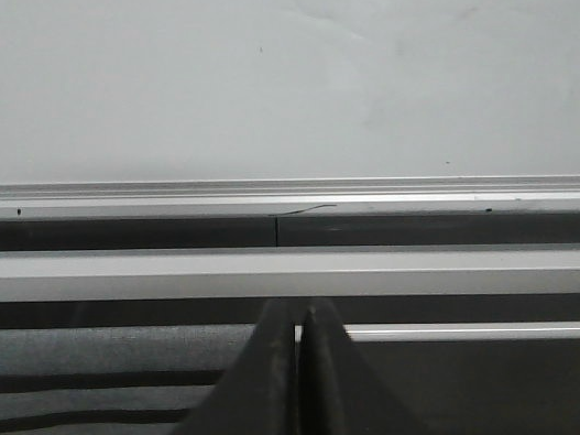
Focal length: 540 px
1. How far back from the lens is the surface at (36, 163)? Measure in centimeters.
The camera is 24.7 centimeters from the surface at (36, 163).
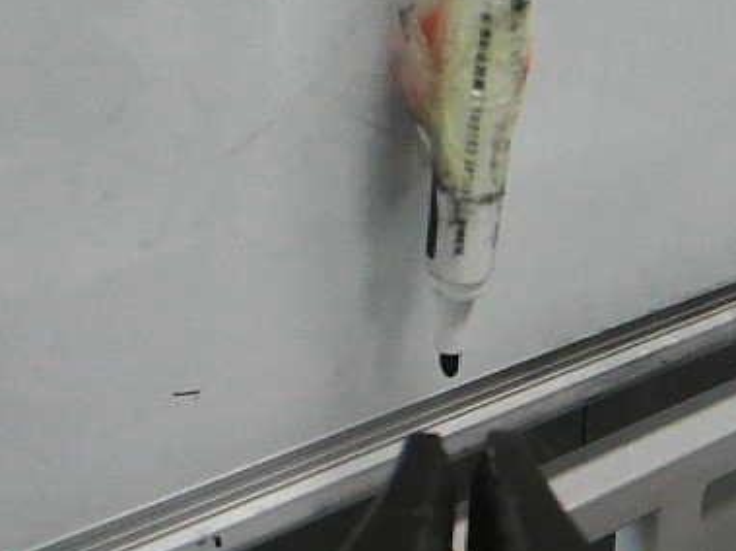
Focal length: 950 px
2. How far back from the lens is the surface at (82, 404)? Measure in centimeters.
The camera is 19.5 centimeters from the surface at (82, 404).
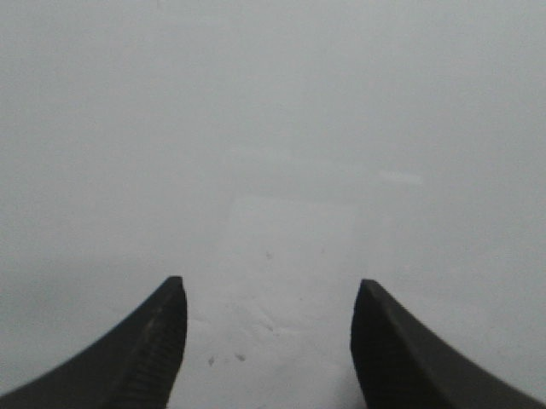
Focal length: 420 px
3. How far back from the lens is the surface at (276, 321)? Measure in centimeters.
The camera is 25.1 centimeters from the surface at (276, 321).
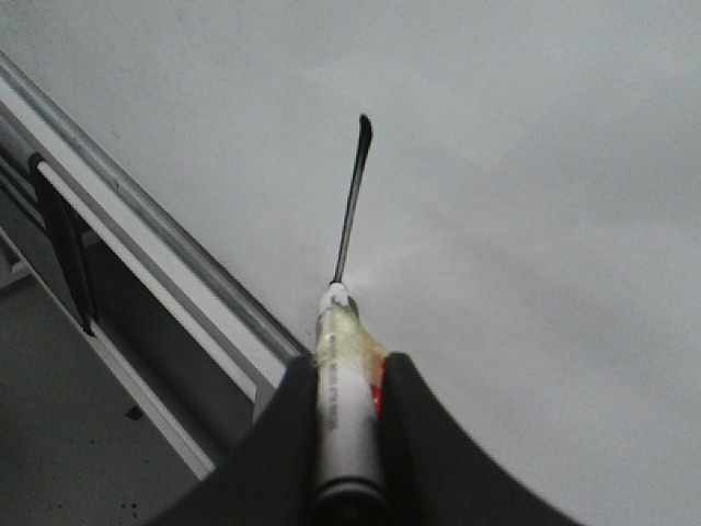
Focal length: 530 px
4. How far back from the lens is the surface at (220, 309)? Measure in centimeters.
The camera is 28.7 centimeters from the surface at (220, 309).
